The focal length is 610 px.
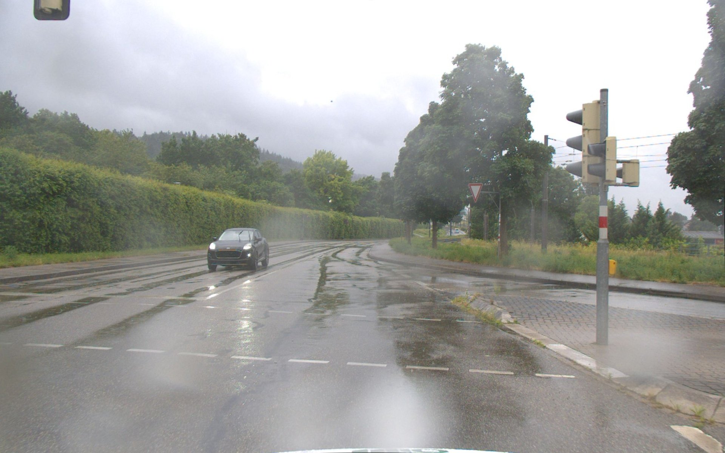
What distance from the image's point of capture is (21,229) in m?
24.3

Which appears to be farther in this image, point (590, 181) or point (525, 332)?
point (525, 332)

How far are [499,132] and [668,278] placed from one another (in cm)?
941

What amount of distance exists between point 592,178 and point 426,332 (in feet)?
10.6

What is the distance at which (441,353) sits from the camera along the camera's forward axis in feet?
25.0

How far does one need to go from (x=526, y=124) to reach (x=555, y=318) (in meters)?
18.3

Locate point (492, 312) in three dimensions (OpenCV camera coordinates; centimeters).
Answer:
(228, 157, 1122)

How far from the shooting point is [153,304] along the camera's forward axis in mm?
11971

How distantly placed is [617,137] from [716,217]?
14.2 m

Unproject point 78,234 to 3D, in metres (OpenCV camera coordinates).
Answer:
(-12.96, 0.52, 27.27)

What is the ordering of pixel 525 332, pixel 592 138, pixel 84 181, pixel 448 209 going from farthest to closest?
1. pixel 448 209
2. pixel 84 181
3. pixel 525 332
4. pixel 592 138

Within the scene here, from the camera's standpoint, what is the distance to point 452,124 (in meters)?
27.0

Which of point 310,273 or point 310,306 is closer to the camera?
point 310,306

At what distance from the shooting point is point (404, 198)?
37600 mm

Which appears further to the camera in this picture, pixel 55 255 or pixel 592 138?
pixel 55 255

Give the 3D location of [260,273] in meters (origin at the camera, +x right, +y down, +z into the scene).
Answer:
(-3.61, 1.63, 20.42)

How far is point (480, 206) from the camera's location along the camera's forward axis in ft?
97.0

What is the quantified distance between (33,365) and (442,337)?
518 centimetres

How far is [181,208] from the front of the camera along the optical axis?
131 feet

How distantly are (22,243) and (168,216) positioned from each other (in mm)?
13305

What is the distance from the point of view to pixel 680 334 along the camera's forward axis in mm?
9418

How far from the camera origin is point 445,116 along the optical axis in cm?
2695

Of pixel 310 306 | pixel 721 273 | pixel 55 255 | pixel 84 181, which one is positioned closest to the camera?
pixel 310 306
